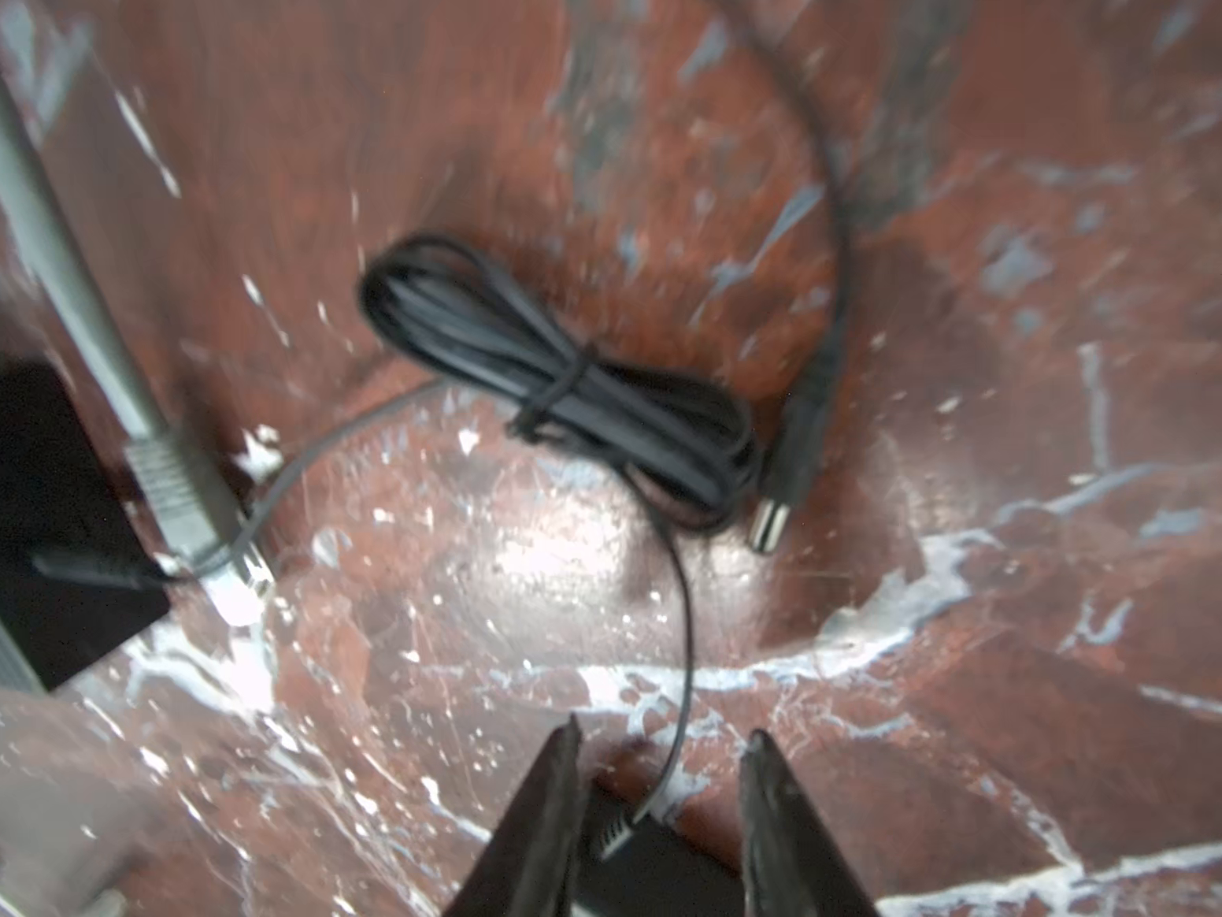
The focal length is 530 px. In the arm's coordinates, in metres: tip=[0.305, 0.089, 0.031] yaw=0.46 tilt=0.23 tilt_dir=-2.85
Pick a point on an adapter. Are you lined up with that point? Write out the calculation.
Adapter: at (652, 863)
Where the gripper would land: (672, 654)
Gap right in the picture ≈ 0.006 m (as if seen from straight overhead; perspective puts the point's pixel left of the landing spot)
Gap up in the picture ≈ 0.016 m (as if seen from straight overhead; perspective puts the point's pixel below the landing spot)
Picture right, in the arm's axes = (cos(yaw), sin(yaw)) = (cos(0.46), sin(0.46)) = (0.896, 0.444)
Picture up, in the arm's axes = (-sin(yaw), cos(yaw)) = (-0.444, 0.896)
Move = gap right · picture right + gap up · picture up = 0.006 · (0.896, 0.444) + 0.016 · (-0.444, 0.896) = (-0.002, 0.017) m
New position = tip + move = (0.305, 0.089) + (-0.002, 0.017) = (0.303, 0.106) m
Length of the move = √((-0.002)² + 0.017²) = 0.017 m
Lined up (within 0.02 m)? 0.017 < 0.02, so yes
